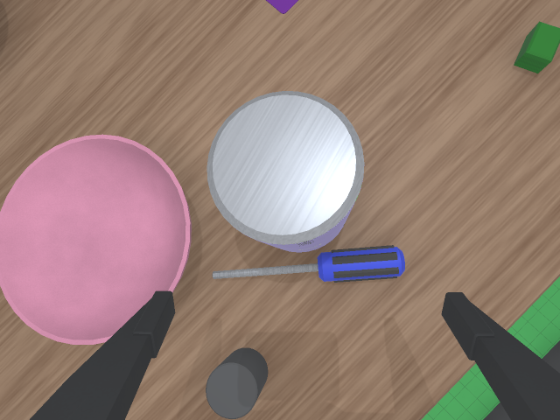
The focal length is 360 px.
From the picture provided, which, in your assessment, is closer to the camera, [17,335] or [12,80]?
[17,335]

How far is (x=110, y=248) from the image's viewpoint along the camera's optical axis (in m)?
0.282

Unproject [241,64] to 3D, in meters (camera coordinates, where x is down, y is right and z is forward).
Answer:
(-0.119, -0.032, 0.296)

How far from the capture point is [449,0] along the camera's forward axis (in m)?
0.283

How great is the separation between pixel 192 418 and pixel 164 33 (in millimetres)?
306

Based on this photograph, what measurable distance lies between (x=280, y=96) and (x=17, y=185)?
211 millimetres

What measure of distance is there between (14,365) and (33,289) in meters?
0.072

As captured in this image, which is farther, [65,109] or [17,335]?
[65,109]

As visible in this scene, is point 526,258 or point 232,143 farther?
point 526,258

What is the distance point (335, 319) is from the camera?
25.8 cm

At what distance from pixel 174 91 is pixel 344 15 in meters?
0.151

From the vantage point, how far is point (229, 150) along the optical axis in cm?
16.9

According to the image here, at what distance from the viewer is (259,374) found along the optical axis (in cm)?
23.1

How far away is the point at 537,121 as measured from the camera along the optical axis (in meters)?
0.261

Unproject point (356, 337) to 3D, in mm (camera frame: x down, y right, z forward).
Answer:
(89, 54, 254)

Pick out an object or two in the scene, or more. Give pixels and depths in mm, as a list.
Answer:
- cylinder (236, 383): 218 mm
- screwdriver (339, 265): 242 mm
- can (286, 170): 165 mm
- block (538, 47): 249 mm
- bowl (92, 237): 285 mm

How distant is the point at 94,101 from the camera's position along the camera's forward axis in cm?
30.8

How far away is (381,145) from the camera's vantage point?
0.272 metres
